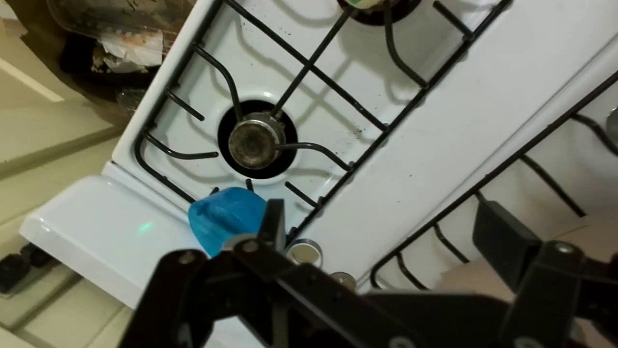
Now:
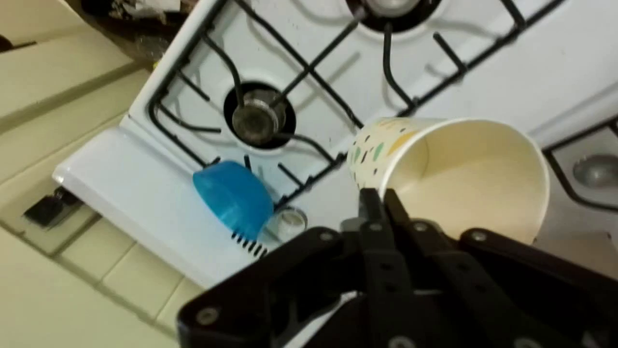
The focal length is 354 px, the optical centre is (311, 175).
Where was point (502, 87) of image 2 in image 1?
[510, 55]
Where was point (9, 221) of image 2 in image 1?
out of view
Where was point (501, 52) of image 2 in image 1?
[502, 16]
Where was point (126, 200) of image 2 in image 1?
[110, 250]
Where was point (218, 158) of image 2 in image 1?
[217, 188]
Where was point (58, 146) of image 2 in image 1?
[27, 207]
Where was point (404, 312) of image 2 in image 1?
on the gripper
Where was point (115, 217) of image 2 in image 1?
[96, 272]
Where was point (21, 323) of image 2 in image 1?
out of view
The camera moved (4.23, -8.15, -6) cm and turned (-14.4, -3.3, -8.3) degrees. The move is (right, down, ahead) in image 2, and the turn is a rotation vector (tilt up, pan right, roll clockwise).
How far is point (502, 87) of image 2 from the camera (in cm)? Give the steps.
In image 1: (510, 55)
Lens distortion: small
With the camera's turn undone = (510, 55) rotated by (14.4, 3.3, 8.3) degrees = (589, -24)
Parallax in y = -24 - 87 = -111 px
Pixels from centre = -24 - 175 = -199 px
Depth = (focal length × move down - pixels from centre × move ahead) / parallax = (354 × (-8.15) - (-199) × (-6)) / (-111) = (-2885.1 - 1194) / (-111) = -4079.1 / (-111) = 36.7 cm
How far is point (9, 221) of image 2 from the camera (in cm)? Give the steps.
In image 1: out of view, so can't triangulate
Depth by eye ≈ 41.6 cm
